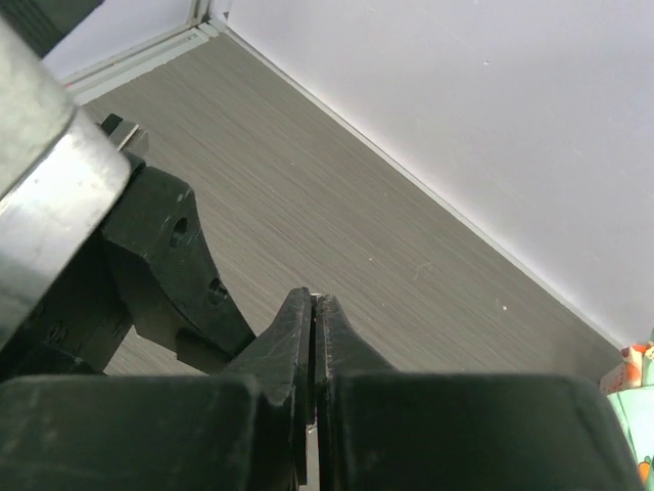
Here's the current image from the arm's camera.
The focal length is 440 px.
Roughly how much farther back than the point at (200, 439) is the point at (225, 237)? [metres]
0.582m

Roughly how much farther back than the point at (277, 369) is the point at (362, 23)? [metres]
0.650m

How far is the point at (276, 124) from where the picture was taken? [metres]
0.764m

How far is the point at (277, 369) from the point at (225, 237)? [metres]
0.548m

